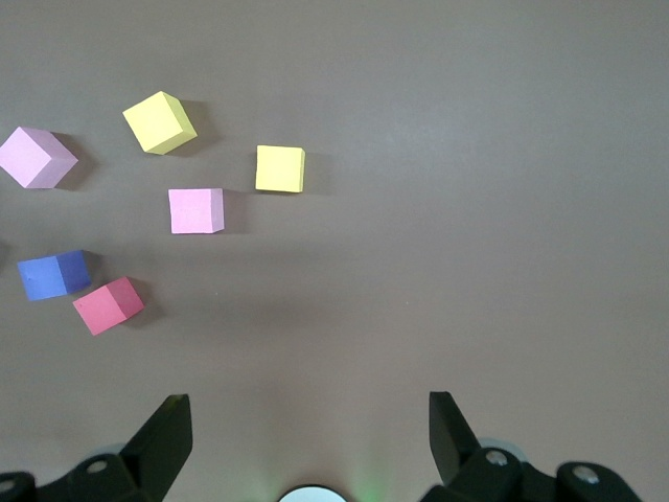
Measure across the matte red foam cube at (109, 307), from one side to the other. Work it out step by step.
True size ≈ 5.9 cm
Edge pixels: (99, 287), (118, 324)
Size in pixels = √((118 − 99)² + (324 − 287)²) = 42 px
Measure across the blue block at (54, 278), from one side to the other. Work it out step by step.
True size ≈ 5.9 cm
Edge pixels: (50, 255), (58, 295)
Size in pixels = √((58 − 50)² + (295 − 255)²) = 41 px
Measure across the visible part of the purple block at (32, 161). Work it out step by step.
True size ≈ 8.1 cm
Edge pixels: (16, 179), (54, 137)
Size in pixels = √((54 − 16)² + (179 − 137)²) = 57 px
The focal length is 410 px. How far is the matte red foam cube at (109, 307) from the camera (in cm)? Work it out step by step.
Distance = focal length × true size ÷ size in pixels = 410 × 5.9 ÷ 42 = 57.6 cm
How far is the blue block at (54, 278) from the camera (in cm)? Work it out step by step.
Distance = focal length × true size ÷ size in pixels = 410 × 5.9 ÷ 41 = 59.0 cm
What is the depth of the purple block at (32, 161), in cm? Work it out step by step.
Distance = focal length × true size ÷ size in pixels = 410 × 8.1 ÷ 57 = 58.3 cm
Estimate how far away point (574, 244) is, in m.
0.63
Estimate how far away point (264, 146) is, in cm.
55.3
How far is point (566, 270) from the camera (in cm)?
63.6
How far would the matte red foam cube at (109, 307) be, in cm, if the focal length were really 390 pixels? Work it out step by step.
Distance = focal length × true size ÷ size in pixels = 390 × 5.9 ÷ 42 = 54.8 cm
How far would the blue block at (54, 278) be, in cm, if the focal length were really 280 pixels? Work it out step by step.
Distance = focal length × true size ÷ size in pixels = 280 × 5.9 ÷ 41 = 40.3 cm
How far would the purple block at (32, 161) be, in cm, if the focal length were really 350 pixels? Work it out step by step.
Distance = focal length × true size ÷ size in pixels = 350 × 8.1 ÷ 57 = 49.7 cm
